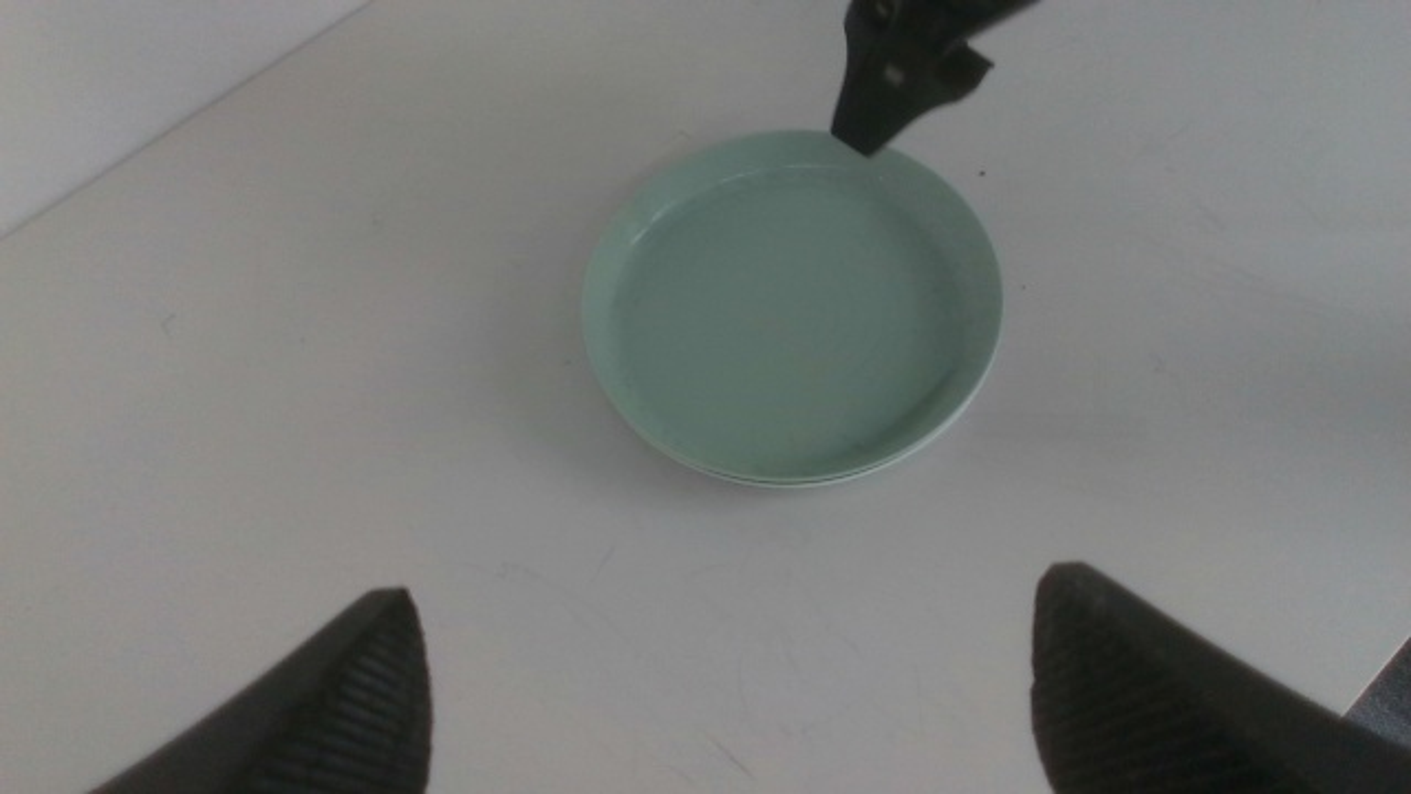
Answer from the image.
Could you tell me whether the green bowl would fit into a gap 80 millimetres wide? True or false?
False.
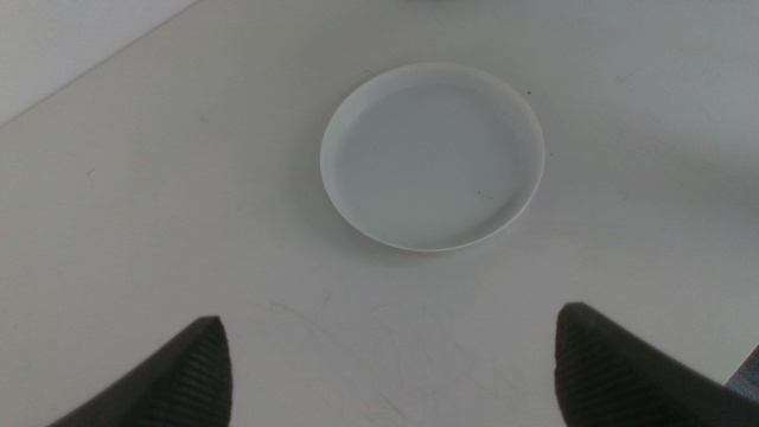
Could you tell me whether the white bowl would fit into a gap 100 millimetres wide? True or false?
False.
